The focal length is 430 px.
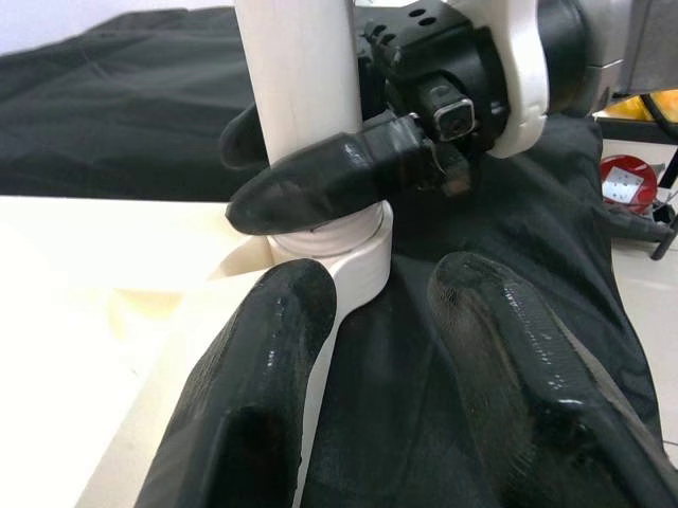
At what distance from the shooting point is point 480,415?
0.239ft

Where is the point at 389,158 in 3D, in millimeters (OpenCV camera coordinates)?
(15, -32, 140)

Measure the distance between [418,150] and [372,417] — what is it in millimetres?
111

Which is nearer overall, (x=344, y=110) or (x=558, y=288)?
(x=344, y=110)

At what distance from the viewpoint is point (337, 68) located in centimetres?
13.6

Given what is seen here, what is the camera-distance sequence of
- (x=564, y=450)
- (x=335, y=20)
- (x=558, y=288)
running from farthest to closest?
1. (x=558, y=288)
2. (x=335, y=20)
3. (x=564, y=450)

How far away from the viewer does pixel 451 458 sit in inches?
6.57

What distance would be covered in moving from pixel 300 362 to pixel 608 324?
0.638 ft

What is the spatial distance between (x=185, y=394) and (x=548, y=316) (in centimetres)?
5.6

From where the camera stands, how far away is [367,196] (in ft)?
0.48

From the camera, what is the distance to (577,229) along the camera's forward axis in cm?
23.6

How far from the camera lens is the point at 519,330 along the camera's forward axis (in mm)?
64

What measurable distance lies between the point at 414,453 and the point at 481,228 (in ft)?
0.42

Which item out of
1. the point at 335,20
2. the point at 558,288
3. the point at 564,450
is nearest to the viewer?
the point at 564,450

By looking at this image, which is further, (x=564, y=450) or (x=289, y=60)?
(x=289, y=60)

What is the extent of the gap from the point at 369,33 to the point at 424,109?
0.156 feet

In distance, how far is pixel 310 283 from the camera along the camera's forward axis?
88mm

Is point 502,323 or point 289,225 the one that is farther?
point 289,225

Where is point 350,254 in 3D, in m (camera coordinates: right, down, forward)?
(0.002, -0.001, 0.185)

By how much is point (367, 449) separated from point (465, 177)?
11.2cm

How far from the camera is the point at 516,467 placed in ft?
0.20

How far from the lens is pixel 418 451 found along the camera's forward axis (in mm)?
170

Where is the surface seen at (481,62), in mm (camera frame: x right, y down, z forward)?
(45, -64, 140)
